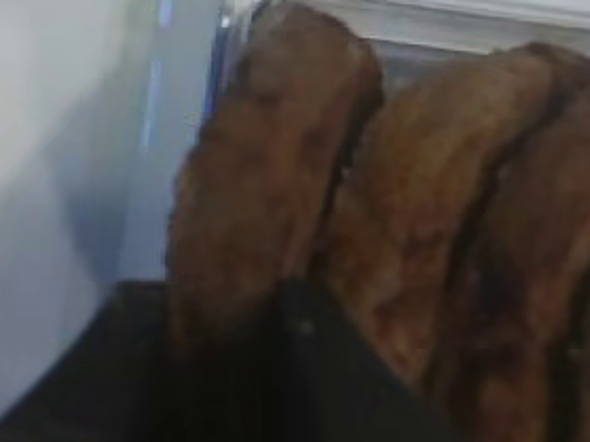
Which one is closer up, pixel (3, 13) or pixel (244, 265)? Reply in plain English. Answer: Out of pixel (3, 13) and pixel (244, 265), closest to the camera is pixel (244, 265).
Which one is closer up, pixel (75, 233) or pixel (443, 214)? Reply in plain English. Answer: Out of pixel (75, 233) and pixel (443, 214), closest to the camera is pixel (443, 214).
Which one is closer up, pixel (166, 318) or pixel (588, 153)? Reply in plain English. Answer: Out of pixel (166, 318) and pixel (588, 153), closest to the camera is pixel (166, 318).
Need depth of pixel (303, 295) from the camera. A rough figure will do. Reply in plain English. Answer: The distance between the lens and pixel (303, 295) is 5 inches.
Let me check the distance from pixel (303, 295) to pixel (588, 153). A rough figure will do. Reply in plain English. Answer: Between pixel (303, 295) and pixel (588, 153), the distance is 2 inches.
